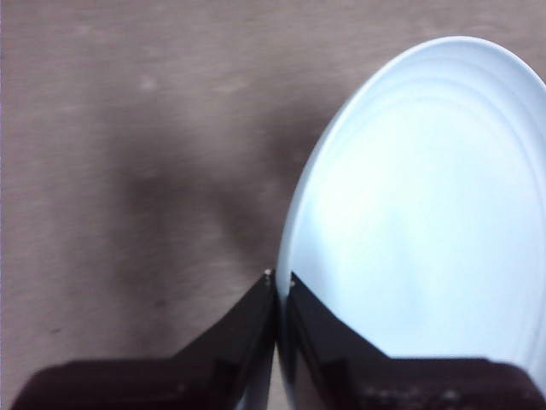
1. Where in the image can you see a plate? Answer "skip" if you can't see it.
(418, 214)
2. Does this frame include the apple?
no
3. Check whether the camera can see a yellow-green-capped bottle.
no
